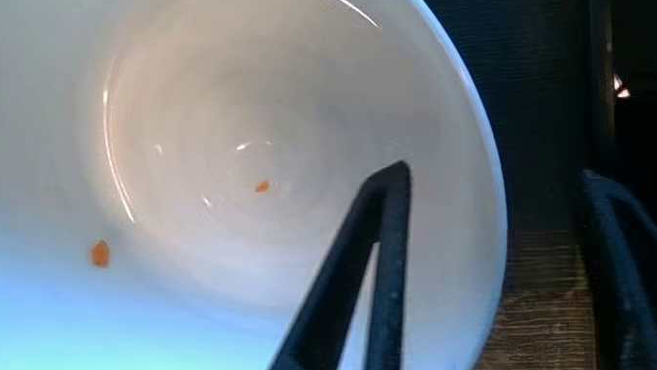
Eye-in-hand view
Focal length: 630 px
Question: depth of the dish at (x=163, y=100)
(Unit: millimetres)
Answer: 158

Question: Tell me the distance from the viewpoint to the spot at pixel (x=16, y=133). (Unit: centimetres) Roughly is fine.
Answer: 14

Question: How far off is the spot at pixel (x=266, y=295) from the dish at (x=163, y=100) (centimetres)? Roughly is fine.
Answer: 5

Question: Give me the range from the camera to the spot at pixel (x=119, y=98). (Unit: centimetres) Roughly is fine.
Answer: 16

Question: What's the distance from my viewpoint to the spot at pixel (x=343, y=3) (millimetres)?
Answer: 139

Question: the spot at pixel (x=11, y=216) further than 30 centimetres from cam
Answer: Nope.

